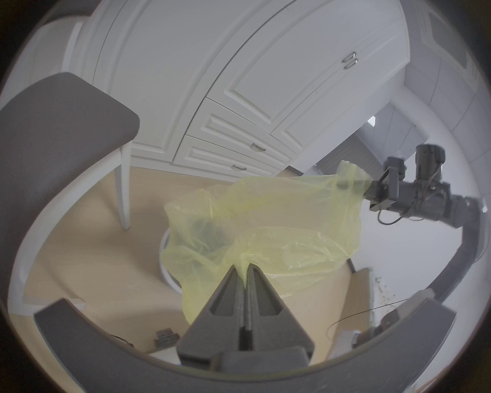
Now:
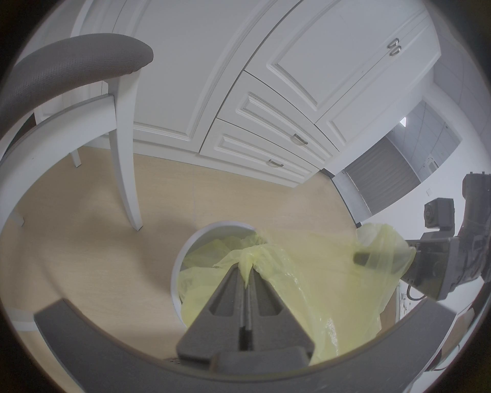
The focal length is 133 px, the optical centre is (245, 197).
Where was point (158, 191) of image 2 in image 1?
[141, 197]
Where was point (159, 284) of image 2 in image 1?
[147, 270]
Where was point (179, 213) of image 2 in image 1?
[159, 213]
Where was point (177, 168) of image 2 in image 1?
[154, 176]
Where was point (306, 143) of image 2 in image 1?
[264, 149]
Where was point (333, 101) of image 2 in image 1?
[286, 114]
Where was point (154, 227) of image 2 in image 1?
[139, 225]
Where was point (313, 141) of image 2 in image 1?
[271, 148]
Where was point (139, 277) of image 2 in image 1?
[131, 266]
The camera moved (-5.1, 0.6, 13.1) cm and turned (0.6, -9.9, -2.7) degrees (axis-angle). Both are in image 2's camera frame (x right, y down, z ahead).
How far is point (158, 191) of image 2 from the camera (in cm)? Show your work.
Match in image 1: (141, 197)
Lens distortion: too large to triangulate
Estimated depth ≈ 44.0 cm
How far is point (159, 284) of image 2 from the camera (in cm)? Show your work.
Match in image 1: (147, 270)
Lens distortion: too large to triangulate
Estimated depth ≈ 29.0 cm
